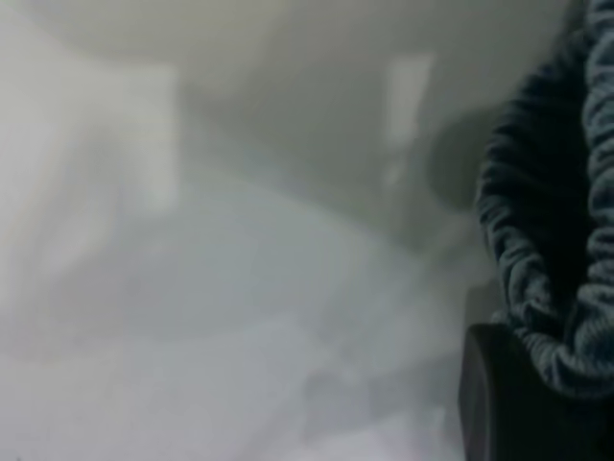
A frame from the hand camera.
depth of the spot at x=51, y=397
Give it in centimeters.

14.6 centimetres

Please give distance of the spot at x=14, y=36 from the spot at x=24, y=225. Give it in centimeters.

4.0 centimetres

What's the range from the camera to the spot at x=335, y=107 (centimeters)?

13.9 centimetres

Say which is nearer to the lens: the spot at x=24, y=225 or the spot at x=242, y=371.

The spot at x=24, y=225

What's the distance to the spot at x=242, y=413 from the camera position (centimeters)?

15.7 centimetres

Along the viewing direction, how far away is the spot at x=259, y=186 (centimeters)?

14.1 centimetres

Give me the range from the camera to the spot at x=14, y=36. Give it in centimeters.

12.3 centimetres

